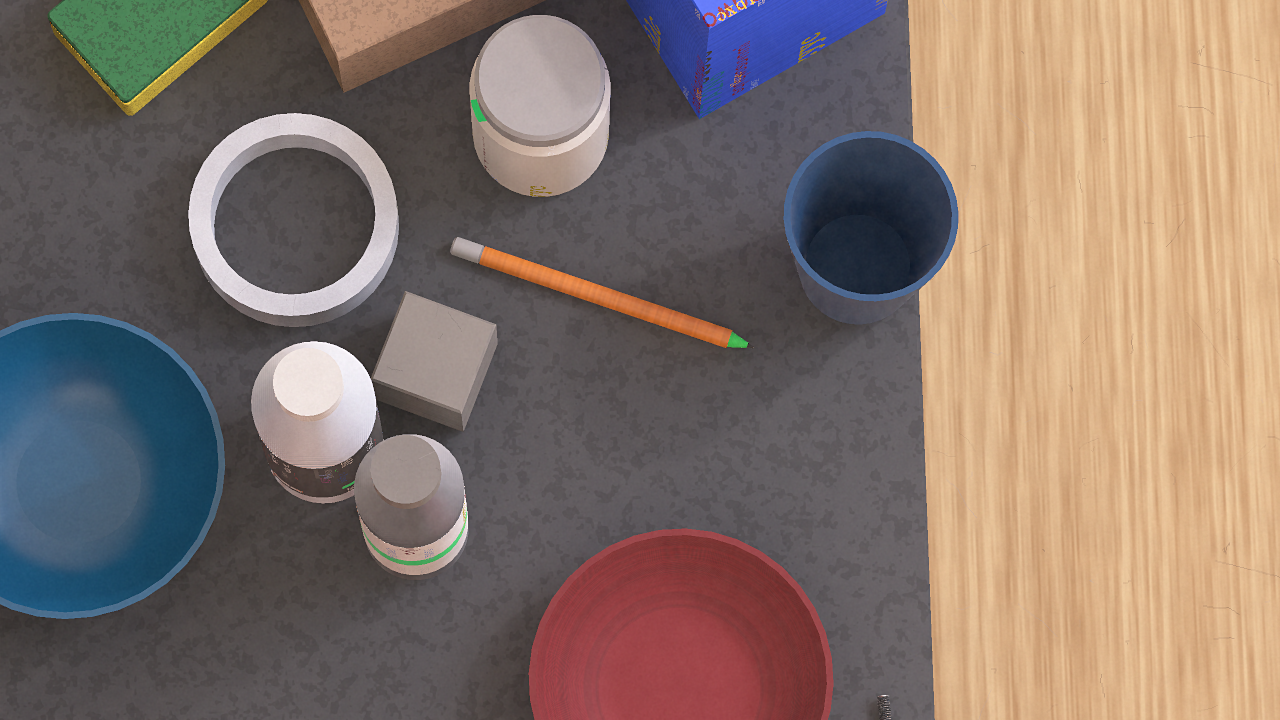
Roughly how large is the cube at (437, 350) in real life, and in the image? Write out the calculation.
True span ~ 5.3 cm
Edges: (414, 413), (453, 309)
Span in pixels = sqrt((453 - 414)**2 + (413 - 309)**2) = 111 px
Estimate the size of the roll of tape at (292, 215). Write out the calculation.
True span ~ 9.9 cm
Edges: (268, 117), (319, 323)
Span in pixels = sqrt((319 - 268)**2 + (323 - 117)**2) = 212 px
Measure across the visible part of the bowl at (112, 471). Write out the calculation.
True span ~ 13.3 cm
Edges: (112, 319), (112, 611)
Span in pixels = 611 - 319 = 292 px
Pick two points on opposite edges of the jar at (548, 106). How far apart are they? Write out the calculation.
True span ~ 6.2 cm
Edges: (471, 106), (609, 106)
Span in pixels = 609 - 471 = 138 px
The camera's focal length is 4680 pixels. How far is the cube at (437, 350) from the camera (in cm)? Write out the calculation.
Depth = focal length * true span / span in pixels = 4680 * 5.3 / 111 = 223.5 cm
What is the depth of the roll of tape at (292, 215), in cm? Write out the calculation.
Depth = focal length * true span / span in pixels = 4680 * 9.9 / 212 = 218.5 cm
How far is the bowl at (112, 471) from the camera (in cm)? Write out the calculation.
Depth = focal length * true span / span in pixels = 4680 * 13.3 / 292 = 213.2 cm
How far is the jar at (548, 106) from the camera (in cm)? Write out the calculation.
Depth = focal length * true span / span in pixels = 4680 * 6.2 / 138 = 210.3 cm
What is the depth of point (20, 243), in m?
2.176
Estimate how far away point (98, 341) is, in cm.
213.5
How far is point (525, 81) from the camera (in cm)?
209.1
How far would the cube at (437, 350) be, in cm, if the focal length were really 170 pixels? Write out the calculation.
Depth = focal length * true span / span in pixels = 170 * 5.3 / 111 = 8.1 cm
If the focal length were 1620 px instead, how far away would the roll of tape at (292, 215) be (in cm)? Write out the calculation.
Depth = focal length * true span / span in pixels = 1620 * 9.9 / 212 = 75.7 cm
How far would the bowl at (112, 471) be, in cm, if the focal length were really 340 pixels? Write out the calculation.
Depth = focal length * true span / span in pixels = 340 * 13.3 / 292 = 15.5 cm
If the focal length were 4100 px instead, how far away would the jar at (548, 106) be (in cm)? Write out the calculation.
Depth = focal length * true span / span in pixels = 4100 * 6.2 / 138 = 184.2 cm
